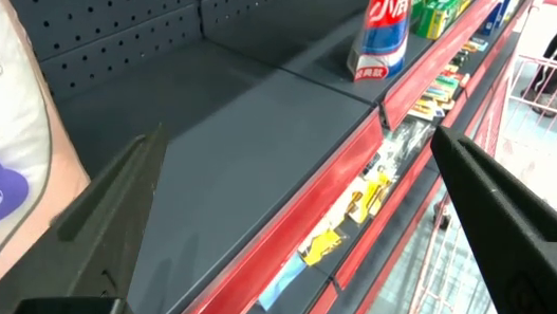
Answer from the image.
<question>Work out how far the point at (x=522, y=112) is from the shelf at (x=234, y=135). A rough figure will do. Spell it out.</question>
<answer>two thousand ten millimetres</answer>
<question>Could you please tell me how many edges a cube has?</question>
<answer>A cube has 12 edges.</answer>
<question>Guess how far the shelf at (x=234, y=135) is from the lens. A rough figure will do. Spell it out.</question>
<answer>three hundred eighty-two millimetres</answer>
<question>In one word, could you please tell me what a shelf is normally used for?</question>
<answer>Storage</answer>
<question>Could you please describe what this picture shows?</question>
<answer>Two dark gripper fingers are held in front of dark shelves with red front edges, which hold a can and various packaged items, with a metal wire frame to the right.</answer>
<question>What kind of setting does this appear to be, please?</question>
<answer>A store aisle</answer>
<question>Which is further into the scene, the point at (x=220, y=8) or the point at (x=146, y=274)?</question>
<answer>the point at (x=220, y=8)</answer>
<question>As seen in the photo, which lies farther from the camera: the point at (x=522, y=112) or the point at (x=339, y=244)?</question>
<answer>the point at (x=522, y=112)</answer>
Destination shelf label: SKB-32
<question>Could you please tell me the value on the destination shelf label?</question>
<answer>The destination shelf label is SKB-32.</answer>
